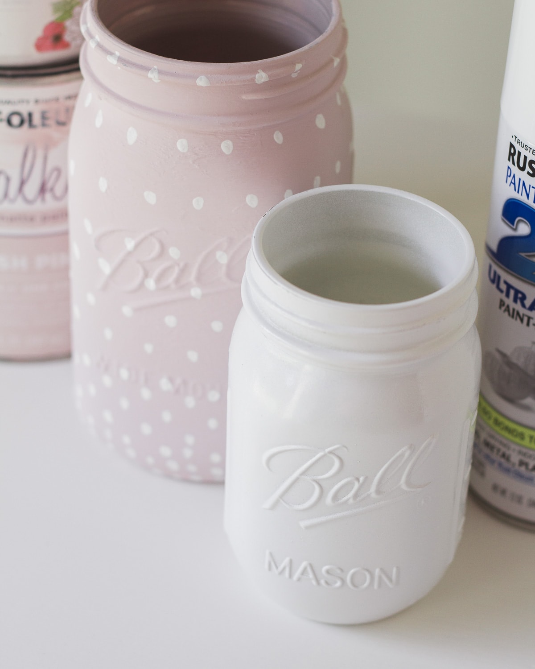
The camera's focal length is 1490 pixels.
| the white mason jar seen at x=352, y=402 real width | 3 inches. |
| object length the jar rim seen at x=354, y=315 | 3 inches. |
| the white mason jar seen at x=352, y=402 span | 5 inches. |
